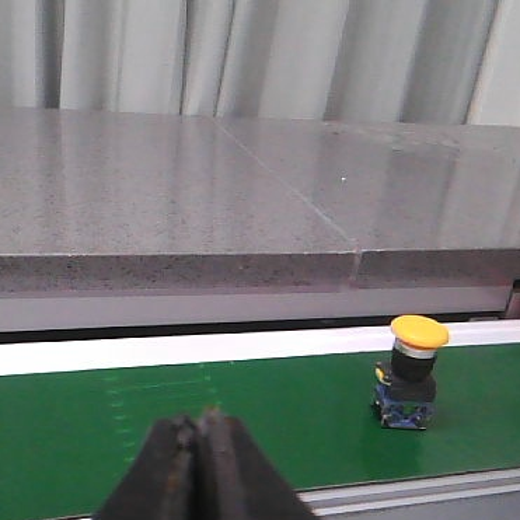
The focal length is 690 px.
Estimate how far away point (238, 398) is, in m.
0.50
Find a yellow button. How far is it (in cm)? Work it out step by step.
Position in the image: (419, 332)
Edges: (394, 332), (447, 332)
Apparent span = 447 − 394 = 53 px
True span ≈ 3.5 cm
Depth = focal length × true span ÷ apparent span = 690 × 3.5 ÷ 53 = 45.6 cm
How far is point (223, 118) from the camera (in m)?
1.27
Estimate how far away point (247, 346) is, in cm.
70.2
